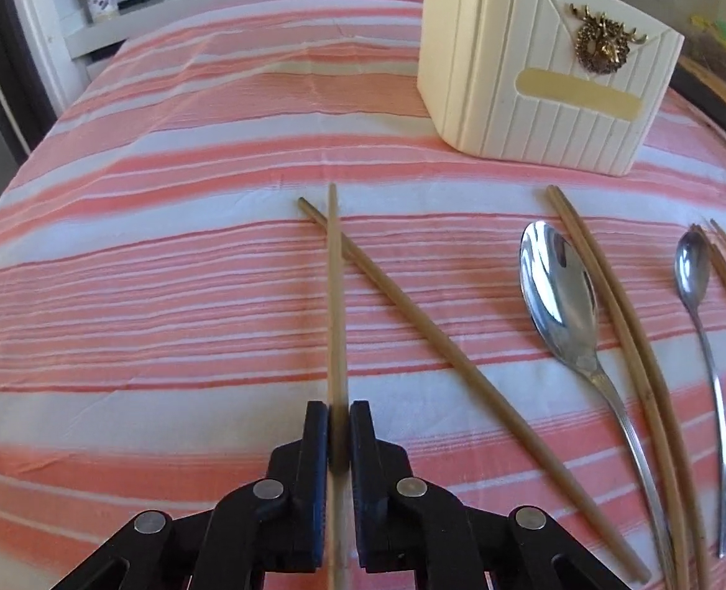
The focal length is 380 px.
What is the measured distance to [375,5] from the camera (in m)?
0.435

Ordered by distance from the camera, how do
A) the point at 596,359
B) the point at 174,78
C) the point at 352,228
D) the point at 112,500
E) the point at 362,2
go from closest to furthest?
the point at 112,500 → the point at 596,359 → the point at 352,228 → the point at 174,78 → the point at 362,2

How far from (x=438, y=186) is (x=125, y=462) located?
195mm

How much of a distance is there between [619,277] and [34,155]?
18.62 inches

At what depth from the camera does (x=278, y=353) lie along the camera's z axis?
13.9 centimetres

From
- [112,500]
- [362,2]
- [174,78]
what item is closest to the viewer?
[112,500]

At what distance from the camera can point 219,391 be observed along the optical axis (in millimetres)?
129

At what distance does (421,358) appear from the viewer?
140 mm

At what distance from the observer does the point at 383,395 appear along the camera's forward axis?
0.131 metres

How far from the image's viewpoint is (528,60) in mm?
164

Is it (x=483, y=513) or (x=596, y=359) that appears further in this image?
(x=596, y=359)

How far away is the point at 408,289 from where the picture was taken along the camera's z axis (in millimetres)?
159

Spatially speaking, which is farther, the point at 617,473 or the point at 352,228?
the point at 352,228

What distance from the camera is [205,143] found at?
0.719ft

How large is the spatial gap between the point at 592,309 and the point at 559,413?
0.047m

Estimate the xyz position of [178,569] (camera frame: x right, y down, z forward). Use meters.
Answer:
(-0.037, 0.056, 0.057)

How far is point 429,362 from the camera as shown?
13.9 cm

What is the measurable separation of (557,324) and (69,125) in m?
0.434

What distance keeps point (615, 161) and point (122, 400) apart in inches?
12.38

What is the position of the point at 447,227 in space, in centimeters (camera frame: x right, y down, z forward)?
(4.1, -3.3, 18.0)

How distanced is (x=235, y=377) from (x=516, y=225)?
0.496 feet

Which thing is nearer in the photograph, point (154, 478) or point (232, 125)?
point (154, 478)

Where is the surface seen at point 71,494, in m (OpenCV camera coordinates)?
(-0.109, 0.074, 0.098)
